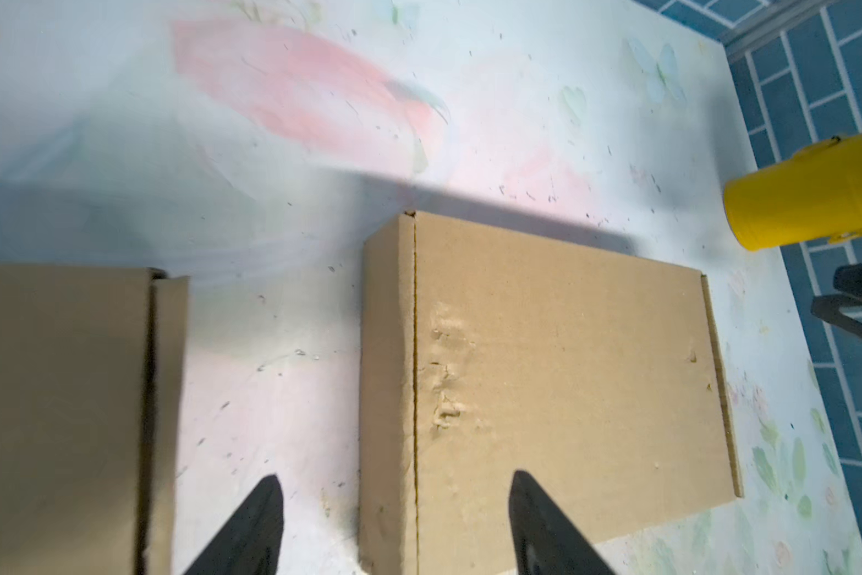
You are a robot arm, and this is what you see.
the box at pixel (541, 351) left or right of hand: right
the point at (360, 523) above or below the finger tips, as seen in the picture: below
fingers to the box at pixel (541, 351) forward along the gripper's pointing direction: 10.7 cm
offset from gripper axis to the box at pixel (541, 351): 8.6 cm right, 4.3 cm down
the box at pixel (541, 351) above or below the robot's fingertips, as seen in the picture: above
